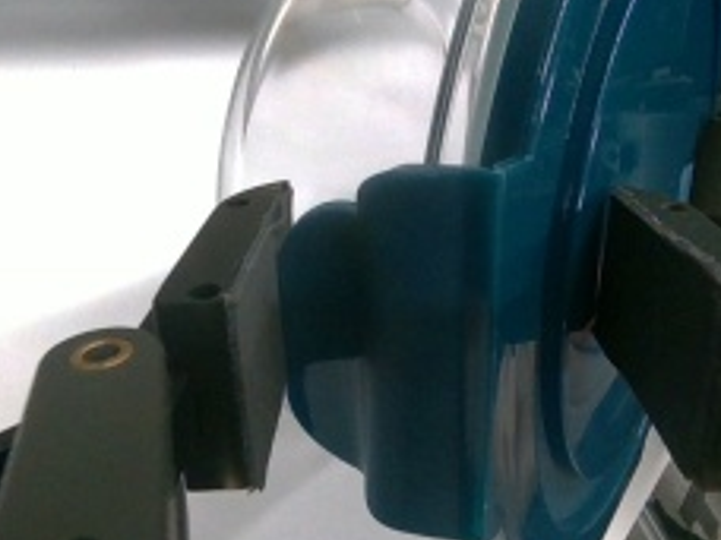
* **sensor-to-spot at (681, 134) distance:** 16 cm
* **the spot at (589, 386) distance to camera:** 13 cm
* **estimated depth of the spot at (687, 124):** 16 cm
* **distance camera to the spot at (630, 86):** 12 cm
